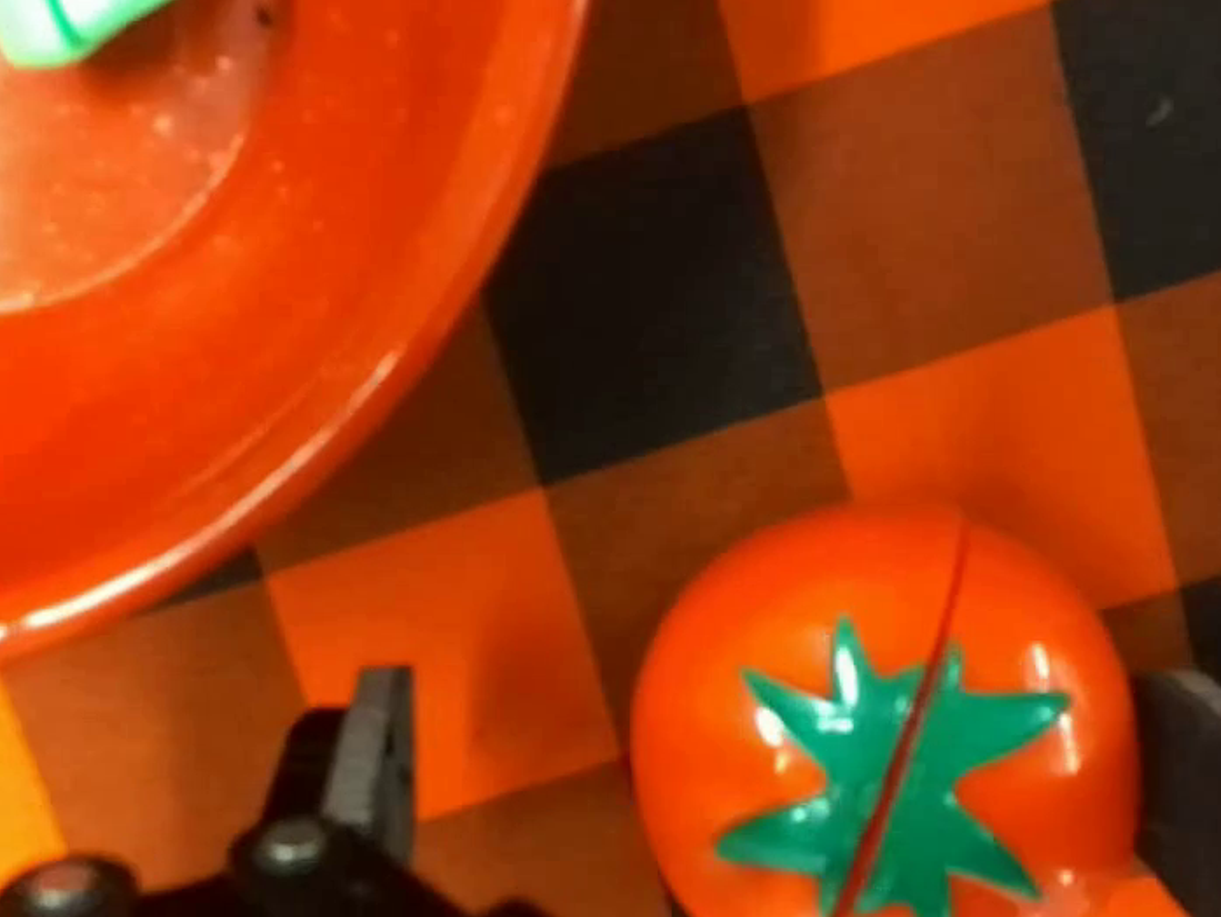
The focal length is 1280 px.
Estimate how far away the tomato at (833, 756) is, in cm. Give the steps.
Real size: about 5.9 cm
Edges: (632, 756), (1136, 756)
Apparent size = 1136 - 632 = 504 px
Depth = focal length * real size / apparent size = 1280 * 5.9 / 504 = 15.0 cm
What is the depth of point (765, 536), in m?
0.159
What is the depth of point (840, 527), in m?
0.156
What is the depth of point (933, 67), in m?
0.173
